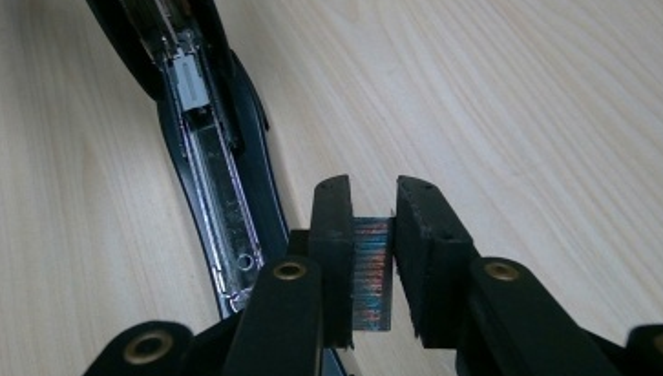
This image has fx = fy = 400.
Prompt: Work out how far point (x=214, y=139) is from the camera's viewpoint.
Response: The depth is 17.3 centimetres.

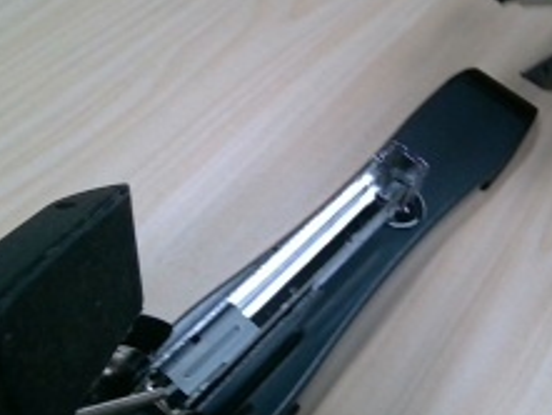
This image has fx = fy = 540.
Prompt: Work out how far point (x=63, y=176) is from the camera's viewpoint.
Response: The depth is 24.7 centimetres.

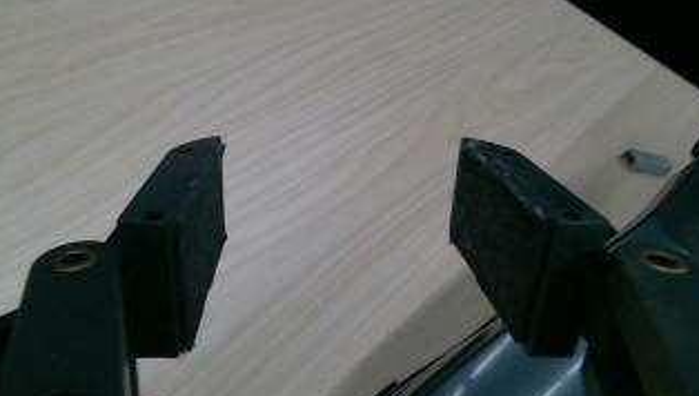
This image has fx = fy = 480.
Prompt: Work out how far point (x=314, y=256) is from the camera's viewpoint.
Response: The depth is 25.3 centimetres.

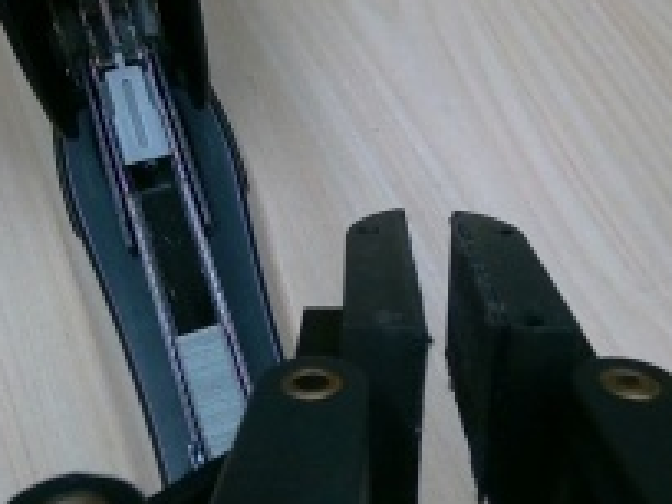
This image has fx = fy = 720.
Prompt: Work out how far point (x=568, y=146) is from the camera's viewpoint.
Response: The depth is 24.9 centimetres.

